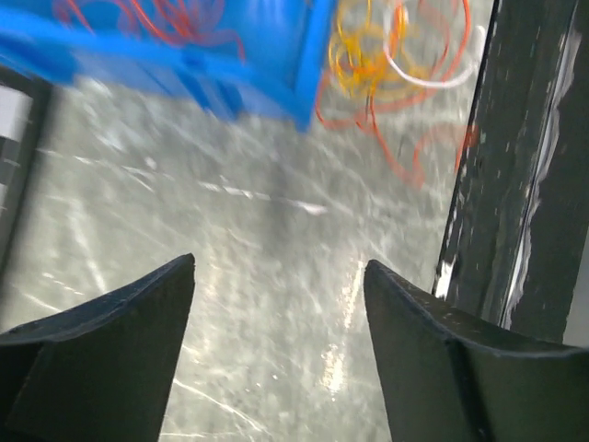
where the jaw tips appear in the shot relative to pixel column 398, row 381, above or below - above
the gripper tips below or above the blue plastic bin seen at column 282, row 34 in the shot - below
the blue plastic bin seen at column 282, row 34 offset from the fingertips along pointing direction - 23 cm
